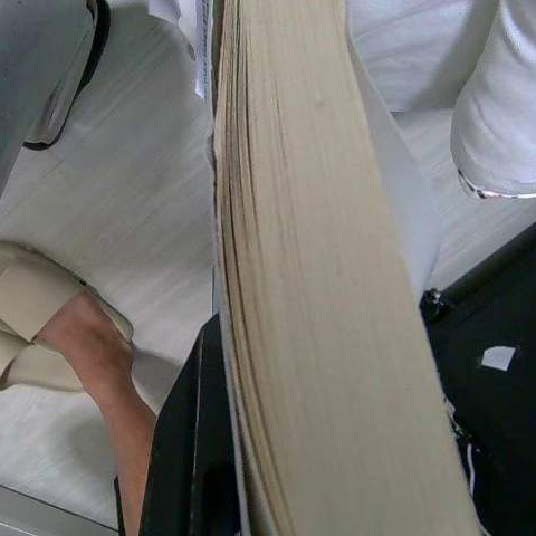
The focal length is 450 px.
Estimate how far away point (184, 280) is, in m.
0.647
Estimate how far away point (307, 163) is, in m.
0.067
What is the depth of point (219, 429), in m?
0.068
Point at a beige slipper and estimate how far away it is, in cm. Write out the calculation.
Pixel: (22, 287)
Endpoints: (26, 339), (70, 273)
Apparent size = √((70 − 26)² + (339 − 273)²) = 79 px
Real size ≈ 10.5 cm
Depth = focal length × real size ÷ apparent size = 450 × 10.5 ÷ 79 = 59.8 cm
